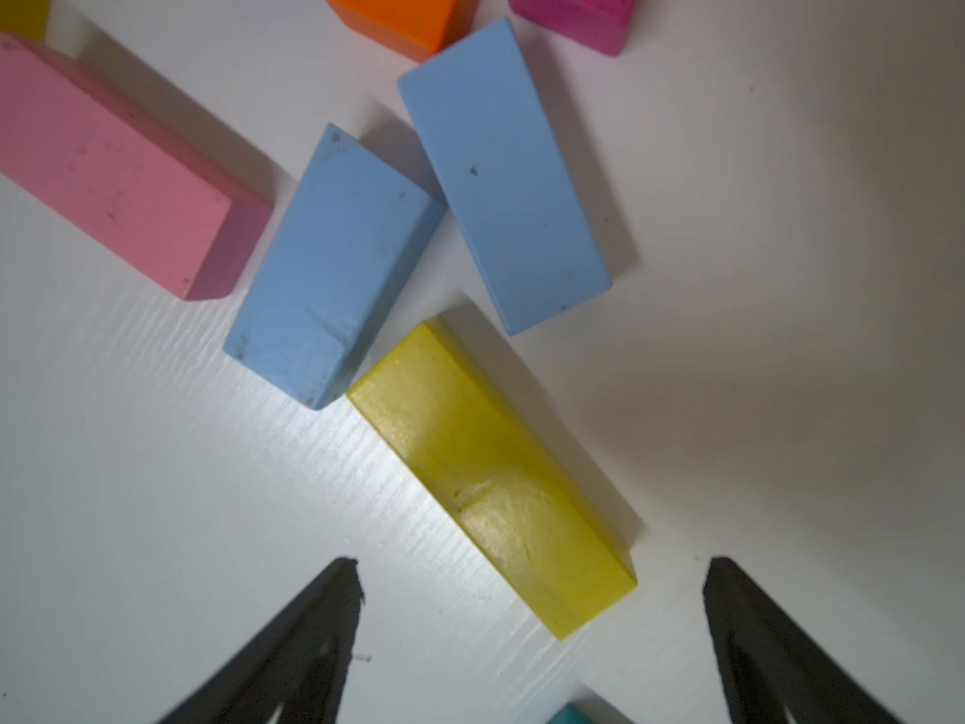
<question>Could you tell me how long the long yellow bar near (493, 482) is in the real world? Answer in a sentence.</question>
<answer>That's around 9.0 cm.</answer>
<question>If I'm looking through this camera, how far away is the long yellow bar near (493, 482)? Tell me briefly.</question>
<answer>Close to 11.1 cm.</answer>
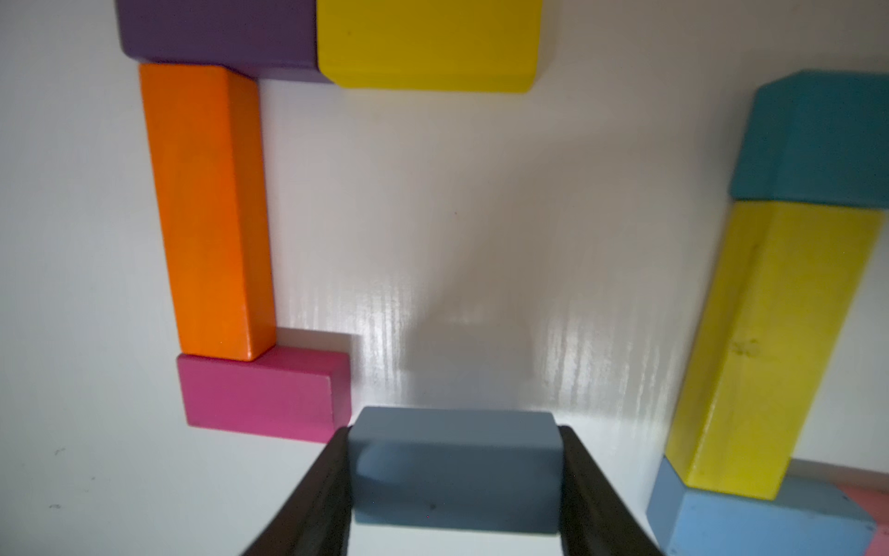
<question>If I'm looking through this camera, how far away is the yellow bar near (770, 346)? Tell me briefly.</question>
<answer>Close to 9.7 cm.</answer>
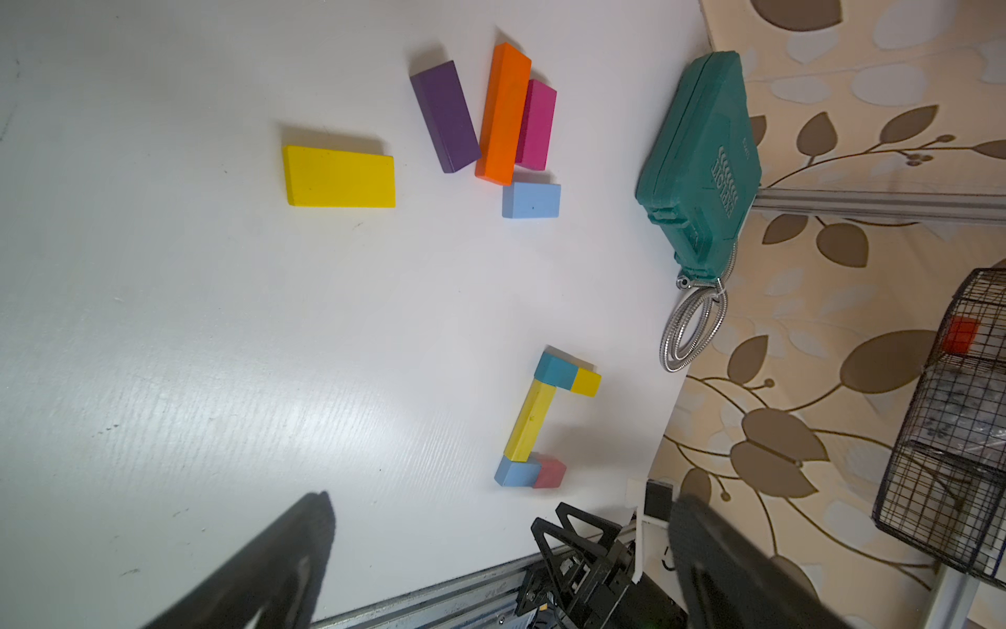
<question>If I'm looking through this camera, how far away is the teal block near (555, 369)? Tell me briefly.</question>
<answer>Close to 39.5 cm.</answer>
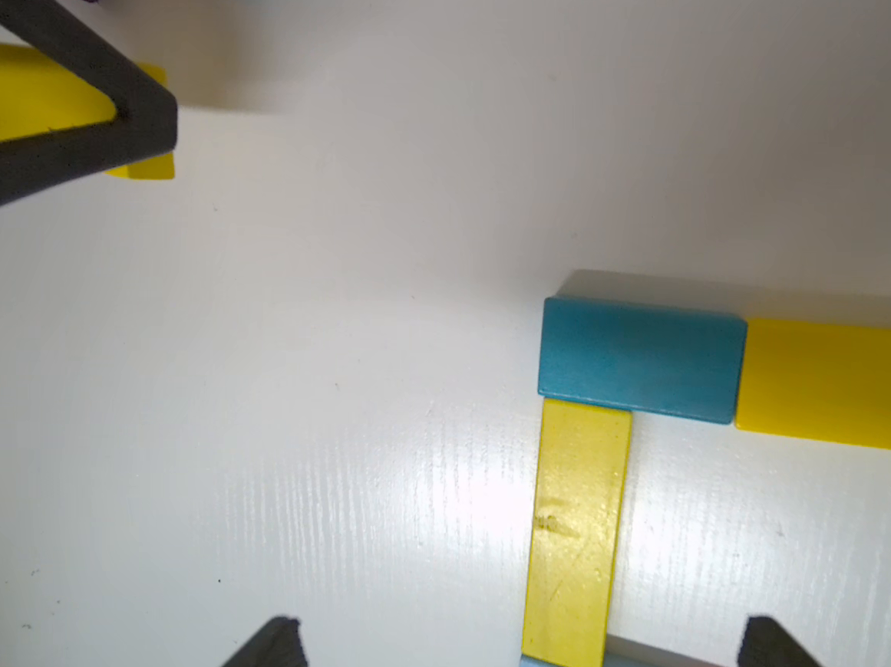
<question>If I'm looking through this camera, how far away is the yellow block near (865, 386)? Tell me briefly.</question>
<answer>Close to 14.0 cm.</answer>
